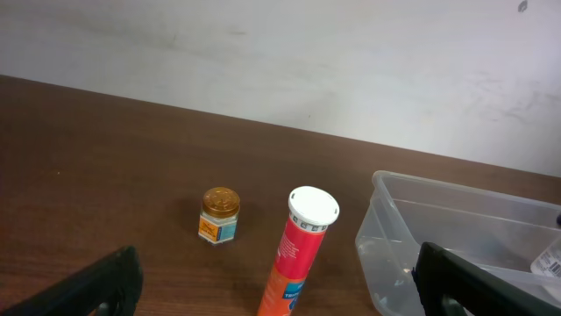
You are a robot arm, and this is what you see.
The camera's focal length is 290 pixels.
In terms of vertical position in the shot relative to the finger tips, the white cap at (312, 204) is further up.
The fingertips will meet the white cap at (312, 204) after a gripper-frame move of 21 mm to the right, 34 mm down and 79 mm forward.
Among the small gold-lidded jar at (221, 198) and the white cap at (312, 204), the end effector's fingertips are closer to the white cap.
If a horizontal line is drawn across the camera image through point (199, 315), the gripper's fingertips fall above it.
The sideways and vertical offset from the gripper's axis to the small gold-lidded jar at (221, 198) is 62 mm to the left and 98 mm down.
